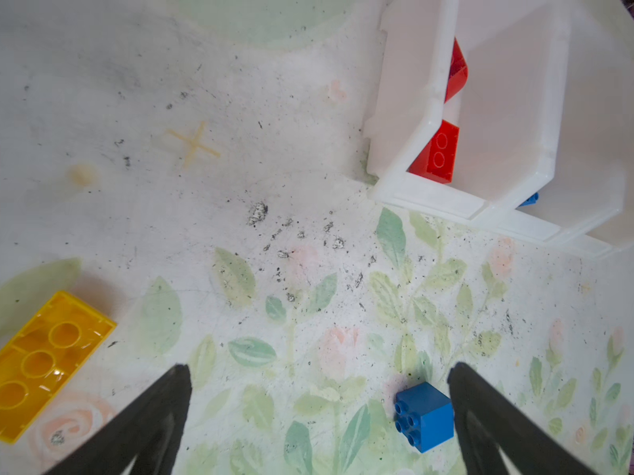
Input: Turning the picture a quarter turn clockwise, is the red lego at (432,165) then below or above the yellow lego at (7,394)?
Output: below
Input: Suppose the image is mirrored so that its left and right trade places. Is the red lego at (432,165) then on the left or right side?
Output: left
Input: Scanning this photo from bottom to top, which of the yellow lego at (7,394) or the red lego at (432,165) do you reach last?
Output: the red lego
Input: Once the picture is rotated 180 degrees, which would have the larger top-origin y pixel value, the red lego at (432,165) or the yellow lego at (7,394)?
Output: the red lego
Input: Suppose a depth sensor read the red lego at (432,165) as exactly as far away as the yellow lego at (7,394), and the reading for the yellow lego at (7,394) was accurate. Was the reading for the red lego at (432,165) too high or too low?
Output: too low
